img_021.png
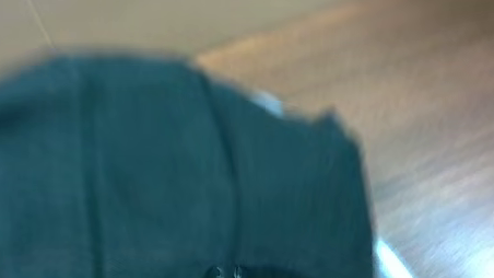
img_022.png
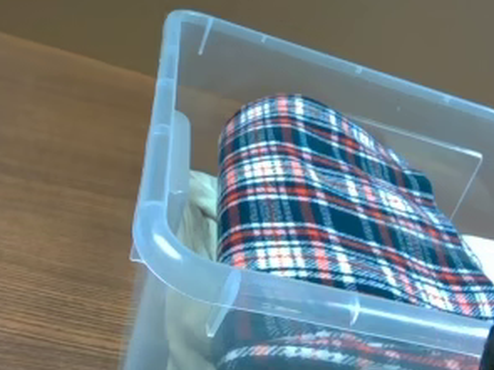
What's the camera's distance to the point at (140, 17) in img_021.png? 328 millimeters
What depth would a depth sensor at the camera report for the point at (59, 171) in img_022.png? 403 millimeters
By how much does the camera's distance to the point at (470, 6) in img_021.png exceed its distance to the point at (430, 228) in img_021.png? 160 millimeters
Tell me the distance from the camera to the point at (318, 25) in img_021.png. 426 millimeters
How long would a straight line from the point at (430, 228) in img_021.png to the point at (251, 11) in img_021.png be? 275 millimeters
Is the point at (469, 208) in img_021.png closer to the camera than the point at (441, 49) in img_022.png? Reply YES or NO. YES
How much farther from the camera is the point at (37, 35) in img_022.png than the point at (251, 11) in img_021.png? 172 millimeters
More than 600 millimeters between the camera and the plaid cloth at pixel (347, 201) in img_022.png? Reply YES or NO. NO
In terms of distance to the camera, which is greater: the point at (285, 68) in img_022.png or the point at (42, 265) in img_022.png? the point at (285, 68) in img_022.png
